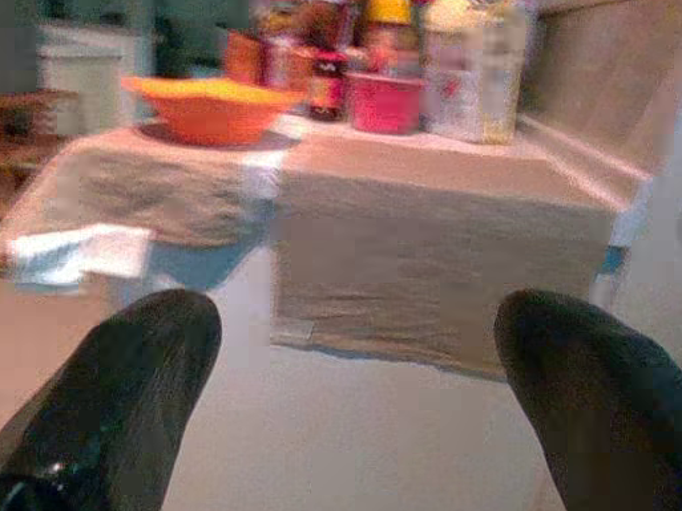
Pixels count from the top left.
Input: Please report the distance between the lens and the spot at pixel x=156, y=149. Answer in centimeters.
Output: ~46.1 centimeters
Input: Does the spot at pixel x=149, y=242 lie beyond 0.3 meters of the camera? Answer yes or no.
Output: yes
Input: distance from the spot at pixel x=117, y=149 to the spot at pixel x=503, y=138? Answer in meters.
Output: ~0.485 meters
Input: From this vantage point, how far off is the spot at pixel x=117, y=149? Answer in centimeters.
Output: ~44.8 centimeters
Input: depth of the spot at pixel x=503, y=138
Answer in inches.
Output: ~28.3 inches
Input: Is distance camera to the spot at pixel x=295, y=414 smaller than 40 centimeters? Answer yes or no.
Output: no
